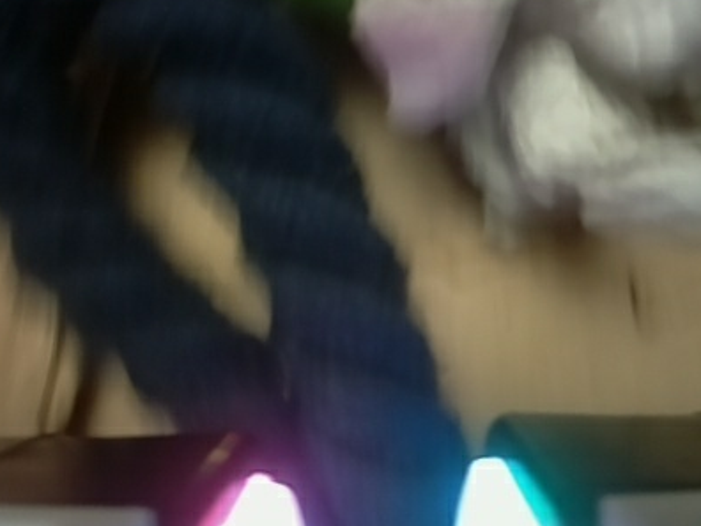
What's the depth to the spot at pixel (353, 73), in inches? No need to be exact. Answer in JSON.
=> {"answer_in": 3}
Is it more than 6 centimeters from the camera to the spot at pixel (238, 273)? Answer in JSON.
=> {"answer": true}
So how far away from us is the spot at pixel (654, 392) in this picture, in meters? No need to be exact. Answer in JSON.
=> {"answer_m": 0.07}
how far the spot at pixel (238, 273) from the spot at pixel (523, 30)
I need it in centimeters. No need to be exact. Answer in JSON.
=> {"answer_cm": 5}
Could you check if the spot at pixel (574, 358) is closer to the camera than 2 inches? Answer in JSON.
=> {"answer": false}
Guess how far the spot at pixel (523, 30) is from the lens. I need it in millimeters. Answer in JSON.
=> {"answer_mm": 59}
